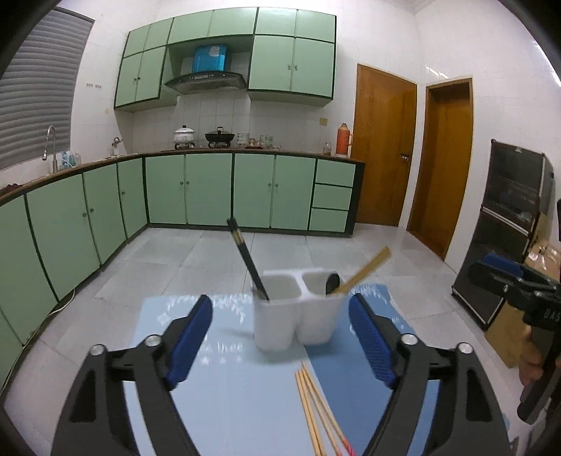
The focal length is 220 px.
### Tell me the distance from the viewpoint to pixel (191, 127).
about 2.08 metres

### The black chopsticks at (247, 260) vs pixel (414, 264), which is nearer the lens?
the black chopsticks at (247, 260)

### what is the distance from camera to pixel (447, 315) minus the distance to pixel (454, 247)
about -0.59 metres

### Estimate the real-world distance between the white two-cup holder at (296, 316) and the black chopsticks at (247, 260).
about 0.11 metres

